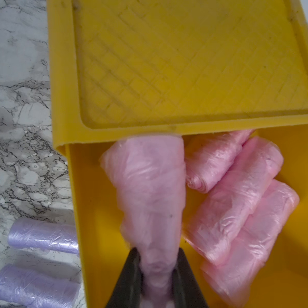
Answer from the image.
What's nearer the camera in this picture, pixel (x=237, y=191) or pixel (x=49, y=166)? Pixel (x=237, y=191), it seems.
How much farther from the camera is pixel (x=222, y=264) than pixel (x=228, y=96)? Roughly is fine. Pixel (x=222, y=264) is 3 centimetres farther back.
With pixel (x=206, y=24) as zero, what's the depth of pixel (x=43, y=291)? Roughly is fine. Just about 11 centimetres.
How far does the camera sit from pixel (x=141, y=43)? Roughly is fine. Depth: 10 centimetres.
